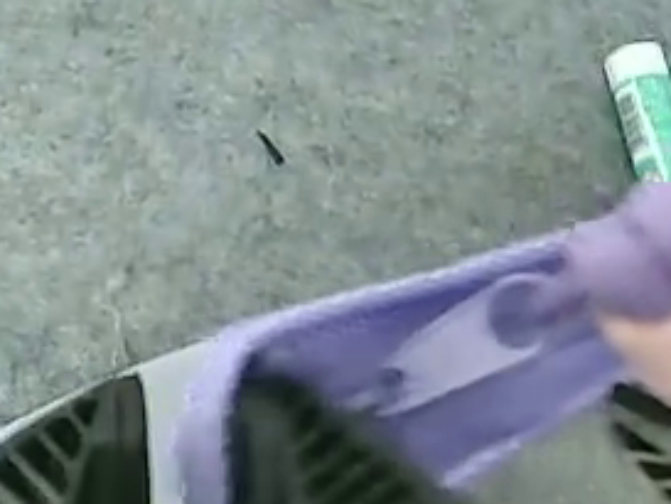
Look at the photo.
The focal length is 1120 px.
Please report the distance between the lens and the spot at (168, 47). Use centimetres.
About 37.0 centimetres
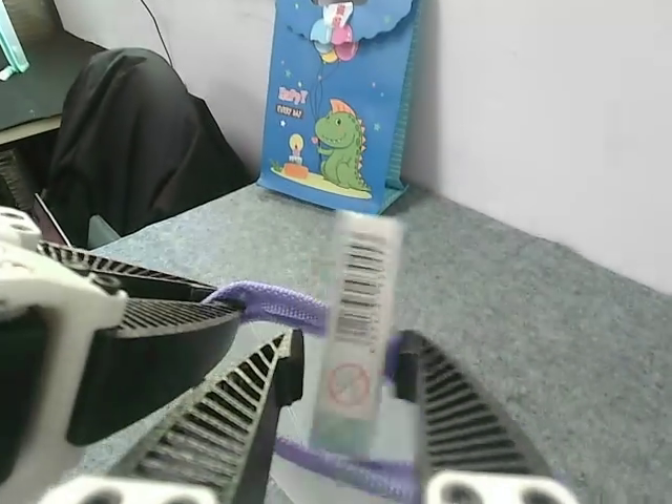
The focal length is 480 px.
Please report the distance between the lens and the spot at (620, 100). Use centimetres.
About 39.5 centimetres
